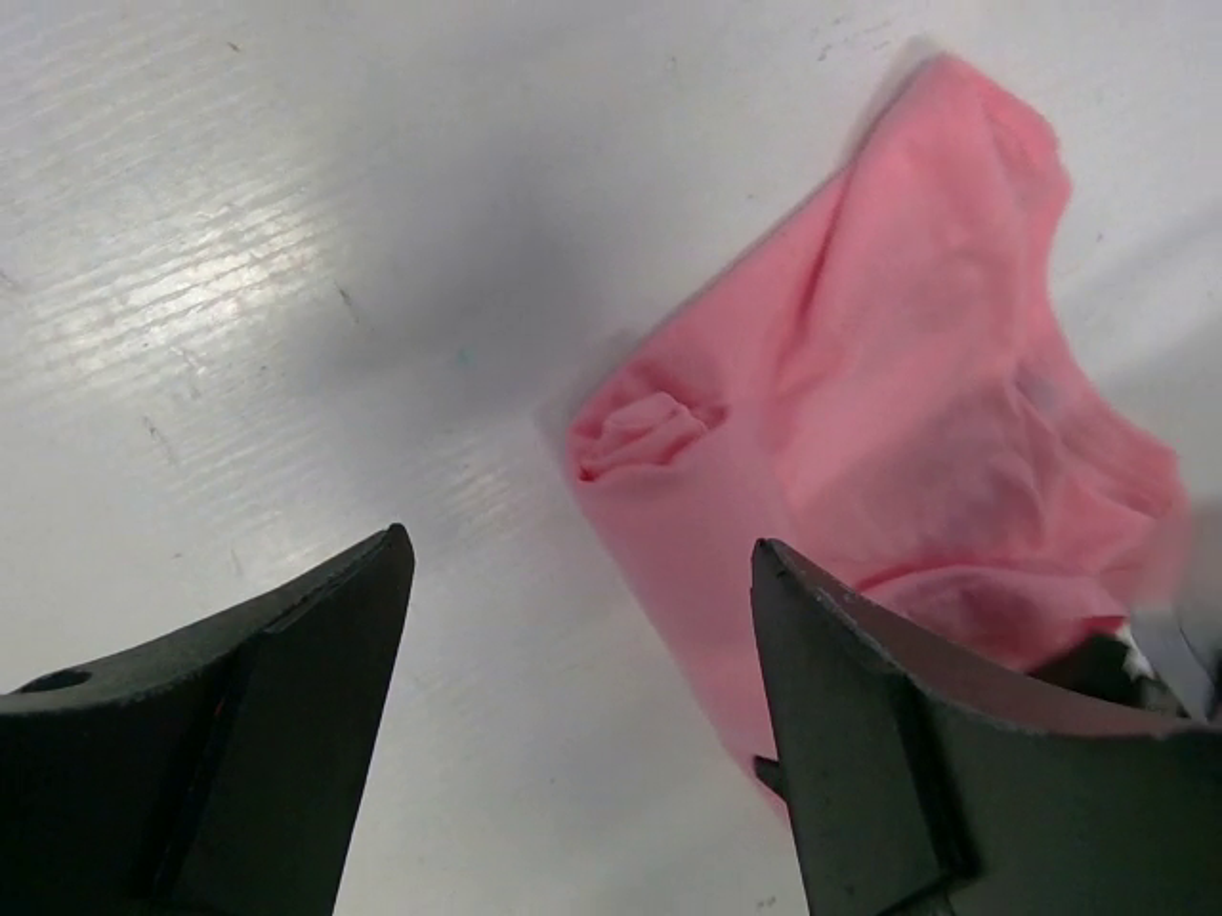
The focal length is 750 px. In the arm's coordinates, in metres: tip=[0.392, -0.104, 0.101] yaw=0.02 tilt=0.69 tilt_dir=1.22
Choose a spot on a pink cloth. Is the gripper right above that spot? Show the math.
Pink cloth: at (871, 399)
Going straight down, the gripper lands at: (508, 452)
Offset right in the image ~ 0.123 m
Offset up in the image ~ 0.014 m
Image right, in the arm's axes = (cos(yaw), sin(yaw)) = (cos(0.02), sin(0.02)) = (1.000, 0.020)
Image up, in the arm's axes = (-sin(yaw), cos(yaw)) = (-0.020, 1.000)
Move = offset right * image right + offset up * image up = 0.123 * (1.000, 0.020) + 0.014 * (-0.020, 1.000) = (0.123, 0.016) m
Goal = tip + move = (0.392, -0.104) + (0.123, 0.016) = (0.515, -0.088) m
Distance to move = sqrt(0.123**2 + 0.016**2) = 0.124 m
Lined up (within 0.02 m)? 0.124 >= 0.02, so no
